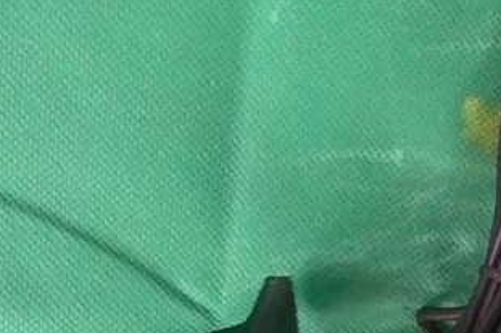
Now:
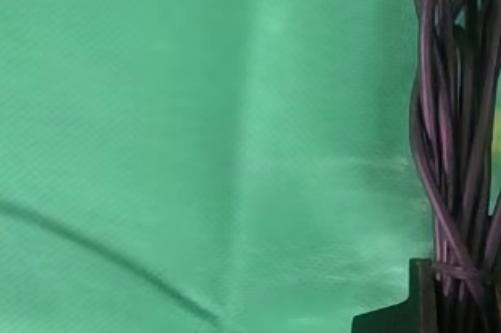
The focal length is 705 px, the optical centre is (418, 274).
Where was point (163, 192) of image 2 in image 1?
[157, 183]
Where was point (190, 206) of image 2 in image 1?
[184, 198]
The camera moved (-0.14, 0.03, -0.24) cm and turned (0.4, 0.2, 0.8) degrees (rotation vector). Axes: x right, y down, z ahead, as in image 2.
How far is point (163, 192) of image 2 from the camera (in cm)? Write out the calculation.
Same point in image 1: (157, 183)
Lens distortion: small
Corrected for the turn = (157, 183) rotated by (-0.4, -0.2, -0.8) degrees = (153, 192)
Shift in x = 153 - 163 = -10 px
Pixels from centre = 153 - 418 = -265 px
Depth = (focal length * move right - pixels from centre * move ahead) / shift = (705 * (-0.14) - (-265) * (-0.24)) / (-10) = (-98.7 - 63.6) / (-10) = -162.3 / (-10) = 16.2 cm
